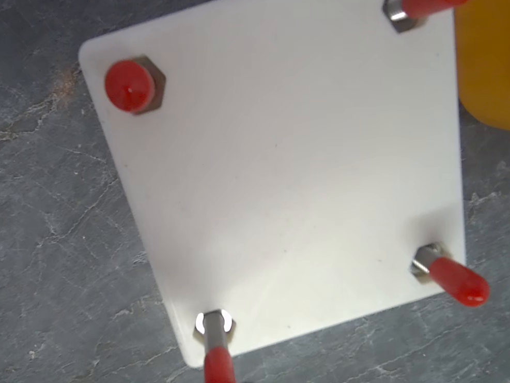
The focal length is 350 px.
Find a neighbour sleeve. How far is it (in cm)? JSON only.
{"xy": [127, 83], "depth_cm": 7.9}
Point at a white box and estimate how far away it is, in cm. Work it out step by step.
Pixel: (295, 162)
Opposite edges: (131, 207), (457, 105)
Size in the image = sqrt((457 - 131)**2 + (207 - 105)**2) = 342 px
Actual size ~ 10.5 cm
Depth = focal length * actual size / size in the image = 350 * 10.5 / 342 = 10.7 cm
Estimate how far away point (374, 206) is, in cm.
11.4
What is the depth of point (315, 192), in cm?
11.1
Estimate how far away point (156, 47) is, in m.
0.095
